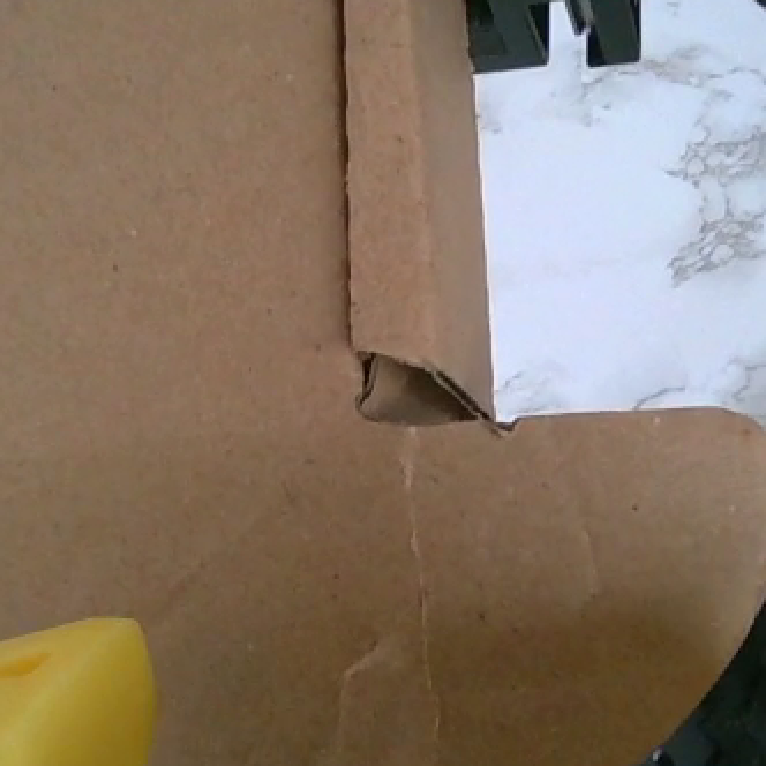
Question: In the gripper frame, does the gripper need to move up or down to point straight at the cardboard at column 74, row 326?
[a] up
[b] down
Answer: [a]

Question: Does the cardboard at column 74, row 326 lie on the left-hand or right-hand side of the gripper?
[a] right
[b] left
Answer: [b]

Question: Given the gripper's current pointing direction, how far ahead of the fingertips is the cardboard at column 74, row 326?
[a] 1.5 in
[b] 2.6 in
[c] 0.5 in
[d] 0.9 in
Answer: [d]

